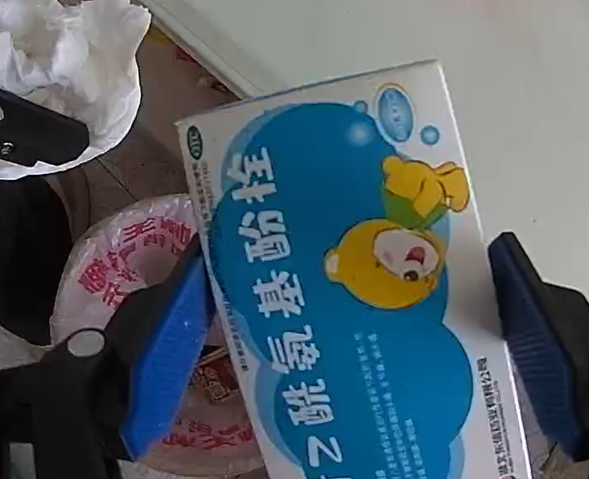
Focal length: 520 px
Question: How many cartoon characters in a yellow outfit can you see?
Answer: I can see one cartoon character in a yellow outfit.

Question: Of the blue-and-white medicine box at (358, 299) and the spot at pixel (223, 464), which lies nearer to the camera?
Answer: The nearer one is the blue-and-white medicine box at (358, 299).

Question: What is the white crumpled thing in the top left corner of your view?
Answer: It looks like crumpled white tissue or thin plastic.

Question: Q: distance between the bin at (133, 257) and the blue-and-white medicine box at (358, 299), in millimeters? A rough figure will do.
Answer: Estimated: 445 millimeters.

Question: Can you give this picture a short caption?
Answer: Gripper holding a blue-and-white medicine box

